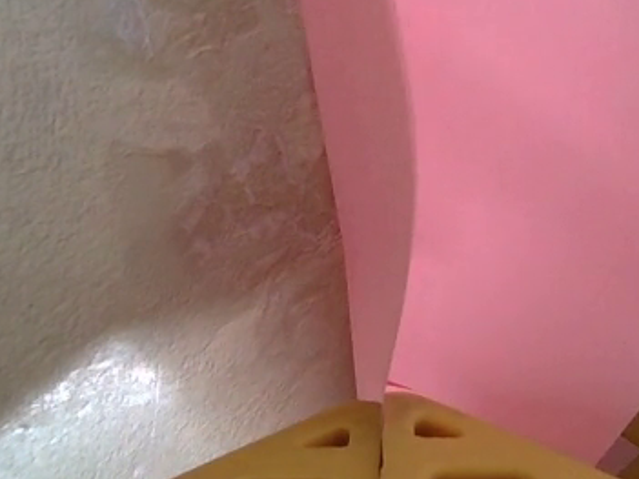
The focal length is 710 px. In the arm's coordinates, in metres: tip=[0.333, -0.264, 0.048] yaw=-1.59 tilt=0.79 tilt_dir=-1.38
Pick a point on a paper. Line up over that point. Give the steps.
Paper: at (603, 31)
Spot straight below the gripper: (245, 340)
Error right in the picture ≈ 0.047 m
Error up in the picture ≈ 0.048 m
Picture right, in the arm's axes = (cos(yaw), sin(yaw)) = (cos(-1.59), sin(-1.59)) = (-0.019, -1.000)
Picture up, in the arm's axes = (-sin(yaw), cos(yaw)) = (1.000, -0.019)
Move = error right × picture right + error up × picture up = 0.047 × (-0.019, -1.000) + 0.048 × (1.000, -0.019) = (0.047, -0.048) m
Target = tip + move = (0.333, -0.264) + (0.047, -0.048) = (0.380, -0.312) m
Length of the move = √(0.047² + (-0.048)²) = 0.067 m
Lined up before the move (within 0.02 m)? 0.067 ≥ 0.02, so no
